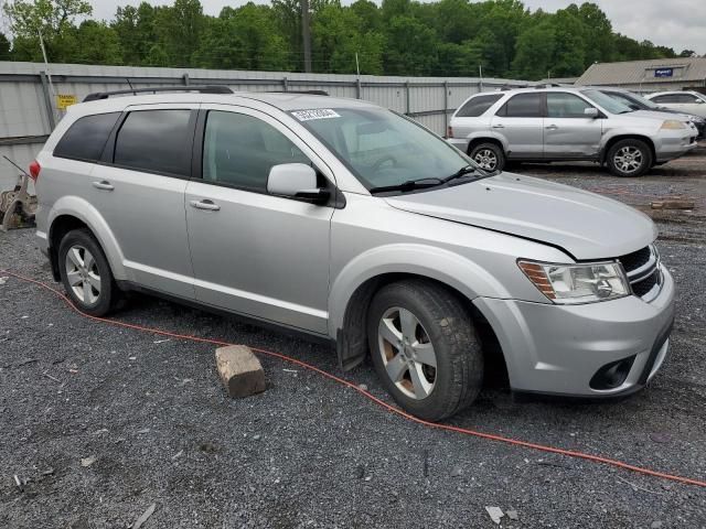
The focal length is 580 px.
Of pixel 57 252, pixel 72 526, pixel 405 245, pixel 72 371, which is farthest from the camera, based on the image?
pixel 57 252

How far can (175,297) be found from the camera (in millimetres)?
4199

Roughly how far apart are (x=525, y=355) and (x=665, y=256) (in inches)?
163

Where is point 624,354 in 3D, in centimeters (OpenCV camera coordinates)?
(125, 41, 269)

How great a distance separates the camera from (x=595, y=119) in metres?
11.2

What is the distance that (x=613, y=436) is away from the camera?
9.64 ft

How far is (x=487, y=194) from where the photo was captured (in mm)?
3377

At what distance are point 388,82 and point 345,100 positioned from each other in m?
15.9

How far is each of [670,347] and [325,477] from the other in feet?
8.40

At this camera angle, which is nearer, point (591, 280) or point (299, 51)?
point (591, 280)

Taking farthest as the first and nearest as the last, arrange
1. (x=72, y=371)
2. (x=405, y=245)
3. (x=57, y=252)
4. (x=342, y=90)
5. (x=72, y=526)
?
1. (x=342, y=90)
2. (x=57, y=252)
3. (x=72, y=371)
4. (x=405, y=245)
5. (x=72, y=526)

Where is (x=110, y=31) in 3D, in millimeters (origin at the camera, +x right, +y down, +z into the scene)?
(-23661, -22799, 56906)

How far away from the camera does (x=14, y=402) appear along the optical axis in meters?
3.57

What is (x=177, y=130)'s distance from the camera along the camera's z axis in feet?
13.2

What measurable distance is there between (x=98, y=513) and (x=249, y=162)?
2115 mm

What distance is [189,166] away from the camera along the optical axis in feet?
12.9

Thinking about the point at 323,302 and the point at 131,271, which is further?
the point at 131,271

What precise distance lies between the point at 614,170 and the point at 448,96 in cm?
1233

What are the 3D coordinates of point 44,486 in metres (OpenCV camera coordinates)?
(-1.46, 1.05, 2.76)

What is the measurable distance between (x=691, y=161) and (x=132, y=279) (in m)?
14.1

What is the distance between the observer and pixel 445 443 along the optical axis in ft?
9.70

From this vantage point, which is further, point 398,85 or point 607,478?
point 398,85

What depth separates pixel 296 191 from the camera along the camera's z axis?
3.18 m
